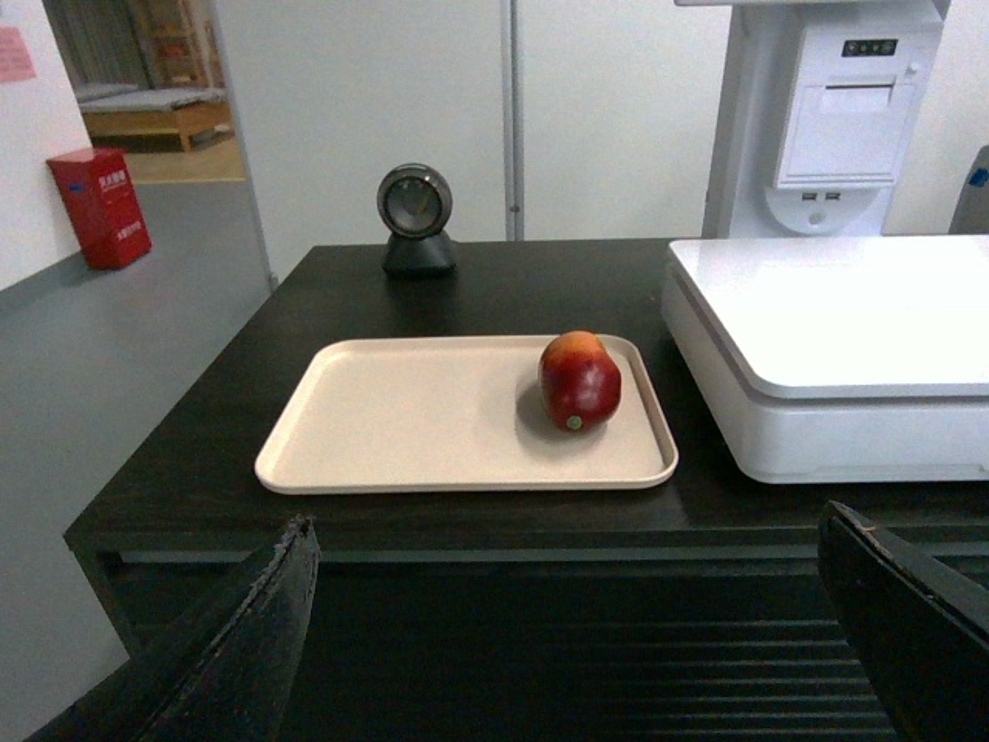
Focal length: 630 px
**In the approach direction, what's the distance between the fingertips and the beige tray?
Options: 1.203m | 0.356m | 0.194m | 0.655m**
0.356m

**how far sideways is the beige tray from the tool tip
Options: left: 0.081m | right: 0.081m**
left: 0.081m

